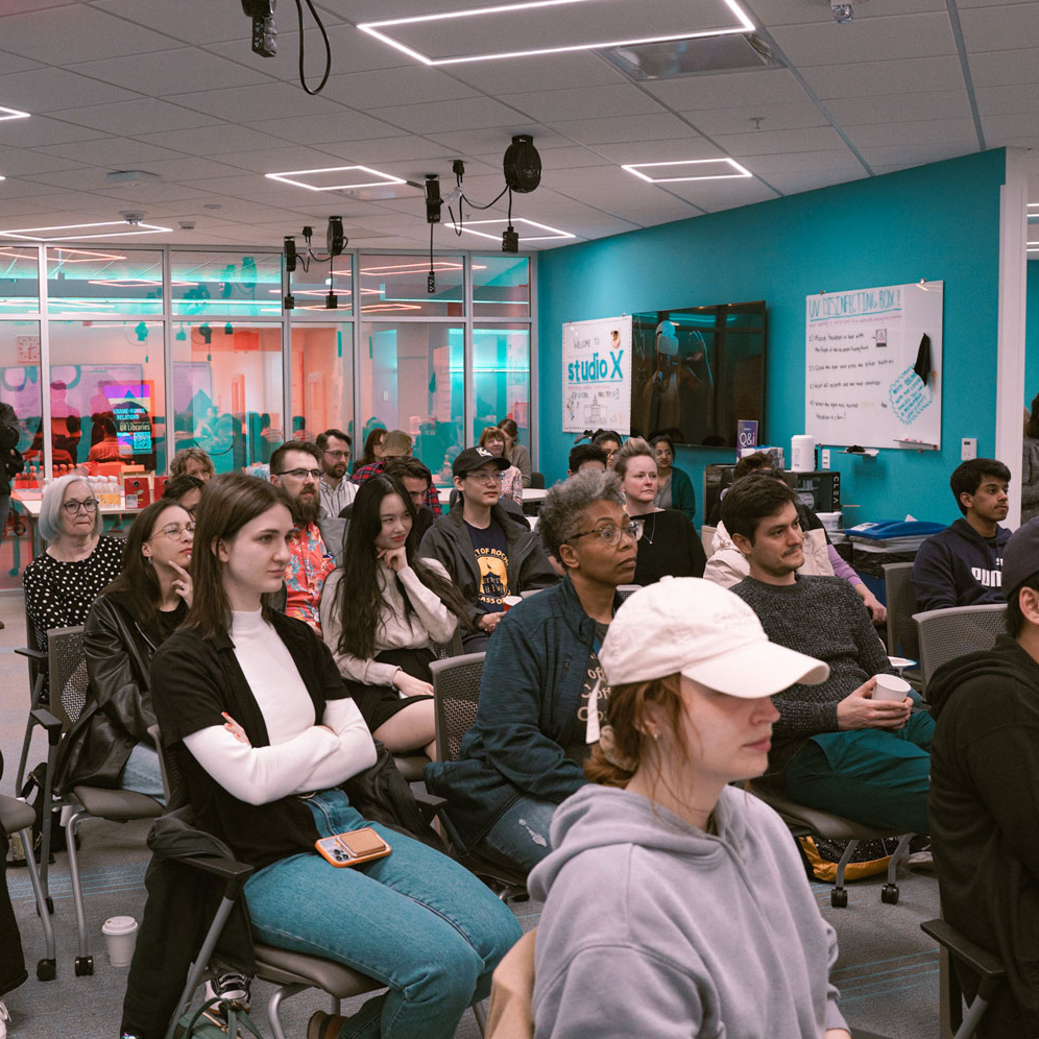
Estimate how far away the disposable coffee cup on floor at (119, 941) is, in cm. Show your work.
Endpoints: (119, 915), (119, 967)
Physical size: about 15.0 cm
Apparent size = 967 - 915 = 52 px
Focal length: about 1150 px
Distance = focal length * physical size / apparent size = 1150 * 15.0 / 52 = 331.7 cm
